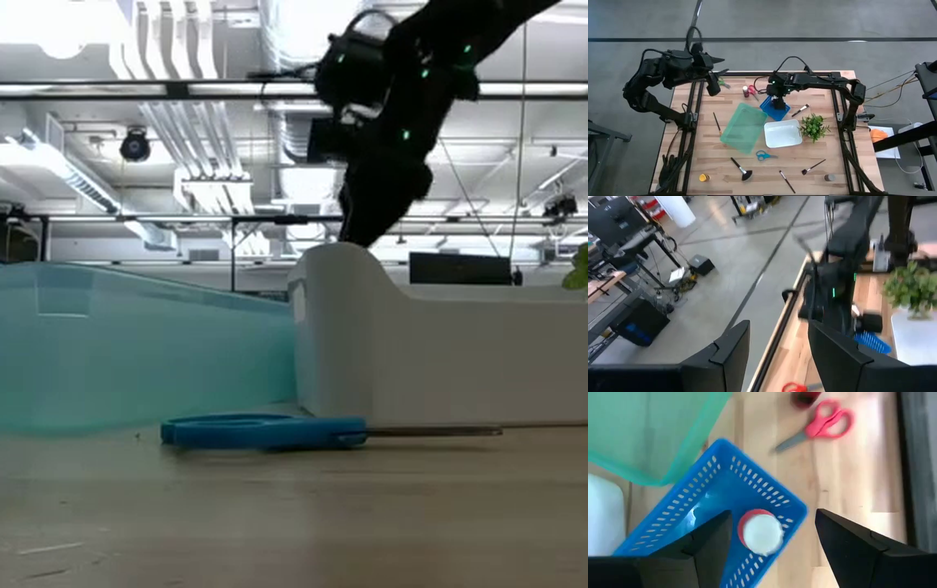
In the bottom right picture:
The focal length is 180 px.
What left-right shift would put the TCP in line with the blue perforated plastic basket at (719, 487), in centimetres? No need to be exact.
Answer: 6cm to the left.
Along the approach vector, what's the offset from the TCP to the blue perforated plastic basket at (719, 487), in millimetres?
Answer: Approximately 109mm.
